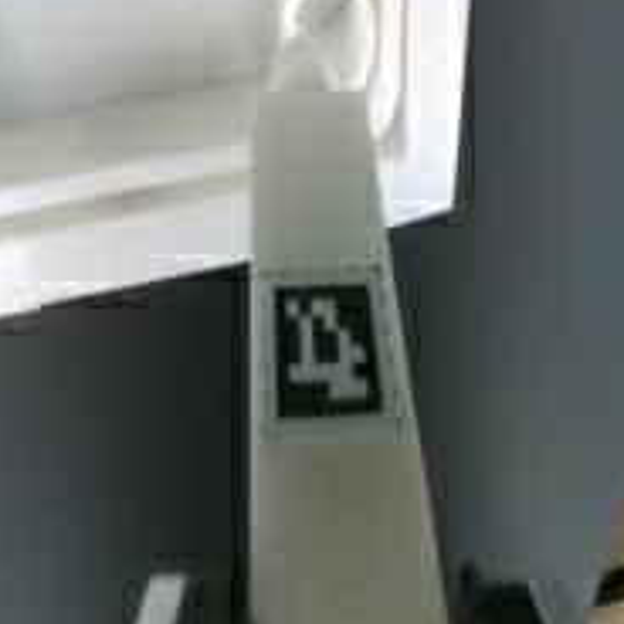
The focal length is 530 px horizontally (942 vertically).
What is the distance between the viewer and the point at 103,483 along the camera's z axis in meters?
0.318

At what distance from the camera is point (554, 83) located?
9.21 inches

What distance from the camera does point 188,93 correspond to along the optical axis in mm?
219

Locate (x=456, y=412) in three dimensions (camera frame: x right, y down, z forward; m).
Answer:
(0.086, 0.034, 0.318)

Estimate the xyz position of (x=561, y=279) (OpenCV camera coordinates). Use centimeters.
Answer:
(13.1, -1.0, 28.2)

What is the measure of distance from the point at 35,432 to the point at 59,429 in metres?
0.013

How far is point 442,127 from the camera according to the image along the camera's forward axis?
20.4 cm

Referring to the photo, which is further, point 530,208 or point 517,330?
point 517,330

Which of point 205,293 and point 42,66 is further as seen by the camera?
point 205,293

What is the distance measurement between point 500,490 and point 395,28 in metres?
0.228

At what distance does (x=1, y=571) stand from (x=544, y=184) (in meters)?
0.347

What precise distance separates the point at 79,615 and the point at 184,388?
0.158m

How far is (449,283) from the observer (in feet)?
0.906

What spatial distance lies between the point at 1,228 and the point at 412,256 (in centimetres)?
17.9

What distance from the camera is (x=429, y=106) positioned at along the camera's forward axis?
0.200m

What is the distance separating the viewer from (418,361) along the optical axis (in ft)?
0.977

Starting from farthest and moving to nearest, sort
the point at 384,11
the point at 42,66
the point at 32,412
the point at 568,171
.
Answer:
the point at 32,412, the point at 568,171, the point at 42,66, the point at 384,11

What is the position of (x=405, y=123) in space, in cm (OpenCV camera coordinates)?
(3.5, -4.0, 20.3)

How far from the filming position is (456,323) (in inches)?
11.36

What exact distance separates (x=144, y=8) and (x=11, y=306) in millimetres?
88

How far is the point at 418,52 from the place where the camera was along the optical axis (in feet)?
0.629

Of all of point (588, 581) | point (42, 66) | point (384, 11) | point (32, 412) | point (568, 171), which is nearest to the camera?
point (384, 11)

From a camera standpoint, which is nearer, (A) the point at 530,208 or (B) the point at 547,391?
(A) the point at 530,208
